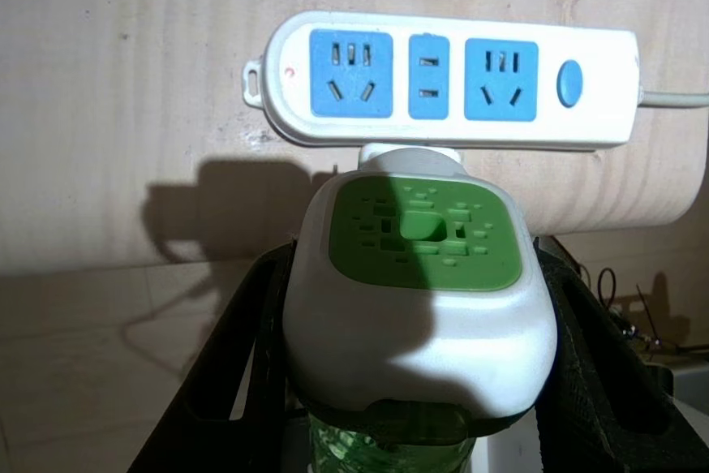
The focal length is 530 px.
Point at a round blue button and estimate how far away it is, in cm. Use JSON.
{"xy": [570, 75], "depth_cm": 23.6}
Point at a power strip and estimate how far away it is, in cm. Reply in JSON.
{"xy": [368, 77], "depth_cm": 22.1}
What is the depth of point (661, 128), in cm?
28.3
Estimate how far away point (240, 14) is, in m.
0.24
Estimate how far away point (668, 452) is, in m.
0.07
